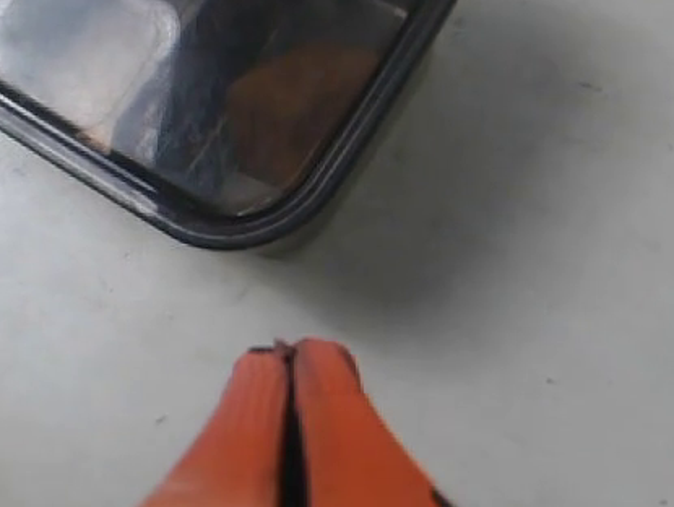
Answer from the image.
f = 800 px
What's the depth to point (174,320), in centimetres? 32.0 centimetres.
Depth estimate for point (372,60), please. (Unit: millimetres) 263 millimetres.
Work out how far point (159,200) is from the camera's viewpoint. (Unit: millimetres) 263 millimetres.
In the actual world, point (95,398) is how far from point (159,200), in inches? 3.9 inches.
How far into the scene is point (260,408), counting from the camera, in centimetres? 9.6 centimetres.
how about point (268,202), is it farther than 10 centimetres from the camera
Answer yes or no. Yes.
